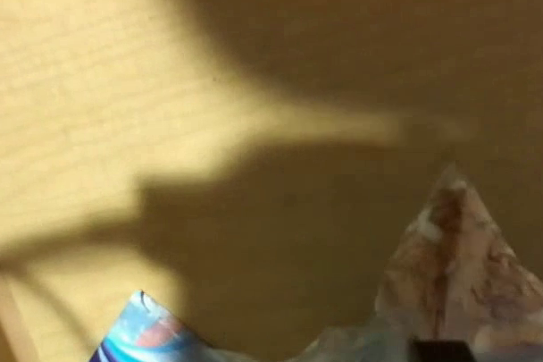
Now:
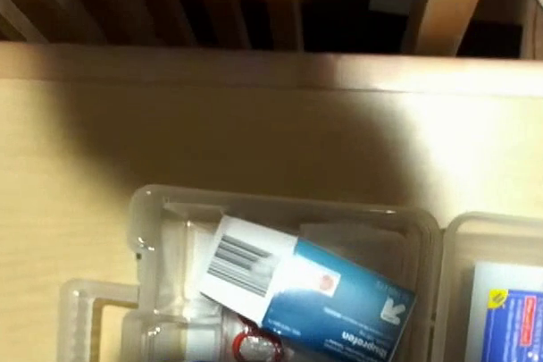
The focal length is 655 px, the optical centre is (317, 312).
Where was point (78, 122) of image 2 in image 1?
out of view
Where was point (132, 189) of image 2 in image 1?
out of view
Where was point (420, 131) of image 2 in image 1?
out of view
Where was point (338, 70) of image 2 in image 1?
out of view
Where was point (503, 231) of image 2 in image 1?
out of view
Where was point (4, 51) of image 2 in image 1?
out of view
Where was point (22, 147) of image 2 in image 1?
out of view
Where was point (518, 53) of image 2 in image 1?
out of view
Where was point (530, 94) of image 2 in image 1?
out of view
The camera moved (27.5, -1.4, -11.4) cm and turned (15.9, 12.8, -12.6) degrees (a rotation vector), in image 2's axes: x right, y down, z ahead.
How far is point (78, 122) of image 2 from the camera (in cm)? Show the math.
Same point in image 1: out of view, so can't triangulate
Estimated depth ~ 41.7 cm
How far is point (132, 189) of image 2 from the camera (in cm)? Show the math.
Same point in image 1: out of view, so can't triangulate
Estimated depth ~ 42.1 cm
